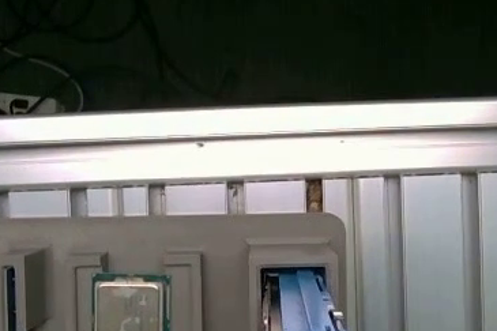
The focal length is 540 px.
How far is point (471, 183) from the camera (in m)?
0.275
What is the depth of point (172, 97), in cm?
109.3
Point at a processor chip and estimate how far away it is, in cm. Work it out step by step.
Location: (132, 323)
Endpoints: (94, 313), (168, 313)
Apparent size = 168 − 94 = 74 px
Actual size ≈ 3.5 cm
Depth = focal length × actual size / apparent size = 540 × 3.5 / 74 = 25.5 cm
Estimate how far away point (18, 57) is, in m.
1.094
